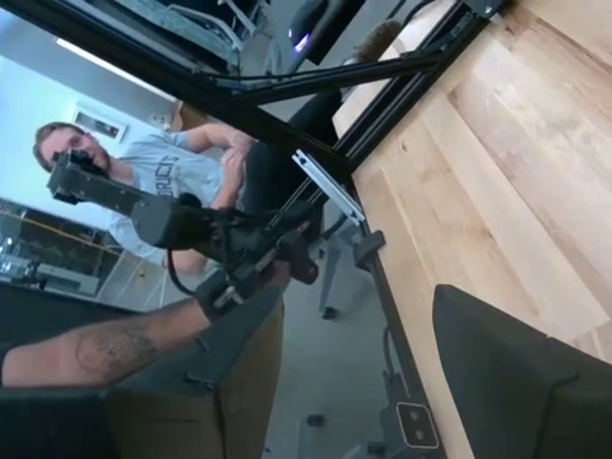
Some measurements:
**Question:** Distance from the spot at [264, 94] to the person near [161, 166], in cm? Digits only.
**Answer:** 109.8

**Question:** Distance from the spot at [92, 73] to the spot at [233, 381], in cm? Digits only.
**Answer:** 566.8

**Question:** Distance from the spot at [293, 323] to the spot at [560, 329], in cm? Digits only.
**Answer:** 195.2

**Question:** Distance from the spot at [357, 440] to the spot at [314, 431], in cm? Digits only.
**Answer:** 28.7

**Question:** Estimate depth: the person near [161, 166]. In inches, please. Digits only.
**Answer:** 62.4

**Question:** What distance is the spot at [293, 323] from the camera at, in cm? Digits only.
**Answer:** 223.5

